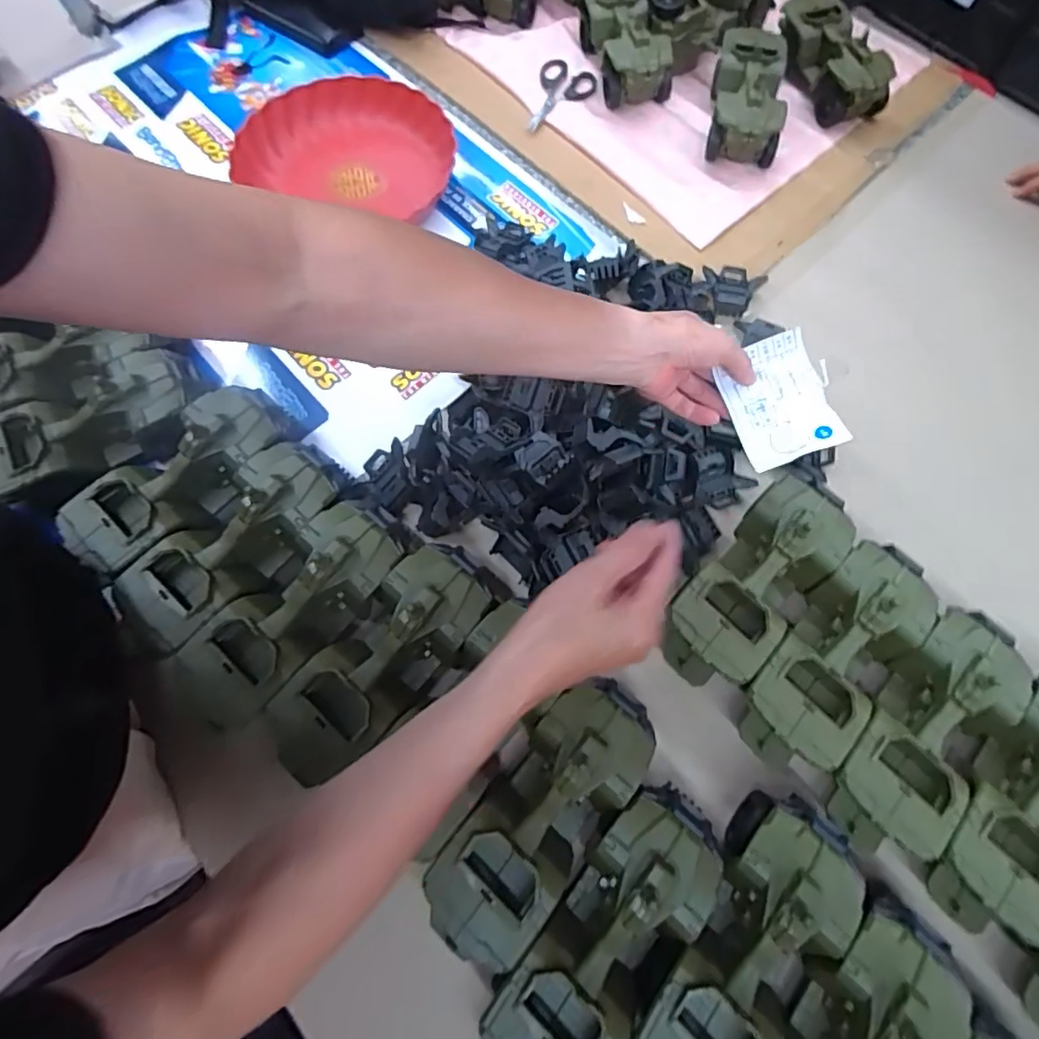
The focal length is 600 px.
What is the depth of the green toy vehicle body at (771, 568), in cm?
50.4
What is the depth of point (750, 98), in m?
0.709
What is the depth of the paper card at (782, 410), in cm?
46.5
